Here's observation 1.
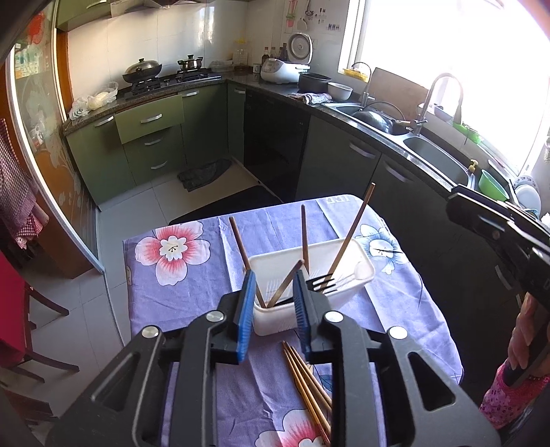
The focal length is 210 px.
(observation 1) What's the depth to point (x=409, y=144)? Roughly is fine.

roughly 81 cm

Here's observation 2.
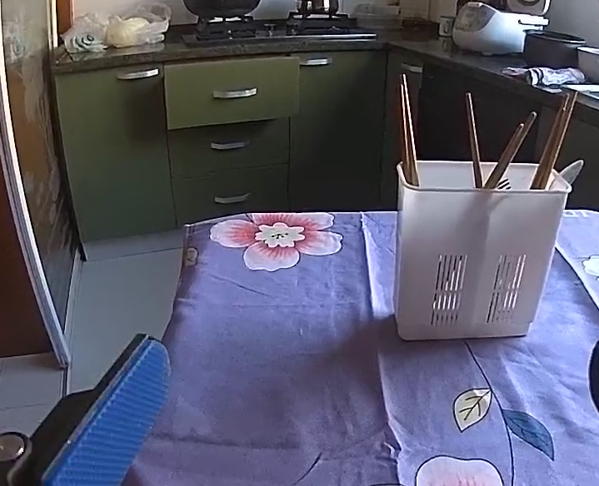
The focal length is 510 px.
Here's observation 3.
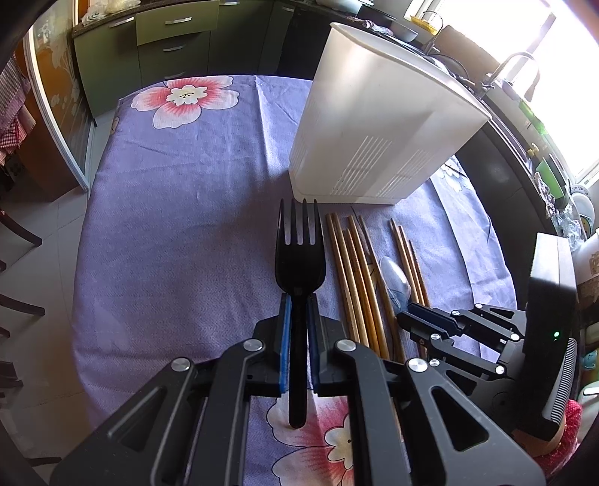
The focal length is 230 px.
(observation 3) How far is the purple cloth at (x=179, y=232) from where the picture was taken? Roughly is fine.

roughly 18 cm

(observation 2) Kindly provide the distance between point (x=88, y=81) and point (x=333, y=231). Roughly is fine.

roughly 136 cm

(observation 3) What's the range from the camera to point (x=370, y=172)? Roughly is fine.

roughly 18 cm

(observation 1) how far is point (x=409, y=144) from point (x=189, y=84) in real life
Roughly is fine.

roughly 143 cm

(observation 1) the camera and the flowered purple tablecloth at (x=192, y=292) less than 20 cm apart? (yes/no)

no

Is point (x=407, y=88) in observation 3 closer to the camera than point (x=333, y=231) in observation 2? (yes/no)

yes

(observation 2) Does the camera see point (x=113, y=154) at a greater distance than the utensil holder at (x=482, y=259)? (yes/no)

yes

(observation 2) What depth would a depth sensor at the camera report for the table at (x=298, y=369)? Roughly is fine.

roughly 44 cm

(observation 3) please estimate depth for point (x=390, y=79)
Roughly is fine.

roughly 10 cm

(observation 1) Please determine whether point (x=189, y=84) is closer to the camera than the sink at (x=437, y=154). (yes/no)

no

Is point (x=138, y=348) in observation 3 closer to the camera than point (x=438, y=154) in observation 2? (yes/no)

yes

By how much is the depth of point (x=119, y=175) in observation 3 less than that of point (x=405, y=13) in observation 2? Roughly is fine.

214 cm

